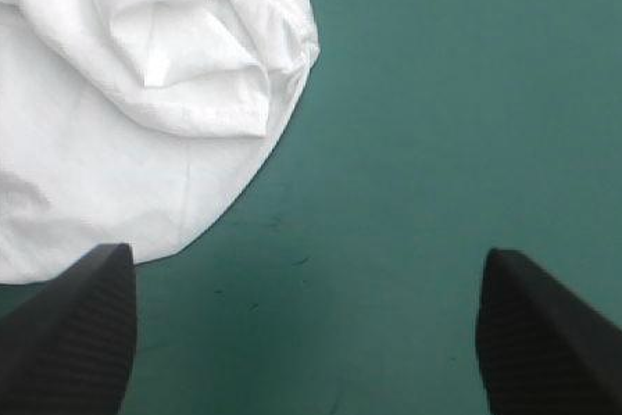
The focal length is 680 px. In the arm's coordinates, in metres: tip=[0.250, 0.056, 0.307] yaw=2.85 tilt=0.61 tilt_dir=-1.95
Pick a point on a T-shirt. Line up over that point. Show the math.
T-shirt: at (93, 35)
Going straight down, the gripper lands at: (272, 288)
Gap right in the picture ≈ -0.093 m
Gap up in the picture ≈ 0.122 m
Picture right, in the arm's axes = (cos(yaw), sin(yaw)) = (cos(2.85), sin(2.85)) = (-0.958, 0.287)
Picture up, in the arm's axes = (-sin(yaw), cos(yaw)) = (-0.287, -0.958)
Move = gap right × picture right + gap up × picture up = -0.093 × (-0.958, 0.287) + 0.122 × (-0.287, -0.958) = (0.054, -0.144) m
New position = tip + move = (0.250, 0.056) + (0.054, -0.144) = (0.304, -0.088) m
Length of the move = √(0.054² + (-0.144)²) = 0.154 m
Lined up already (within 0.02 m)? 0.154 ≥ 0.02, so no
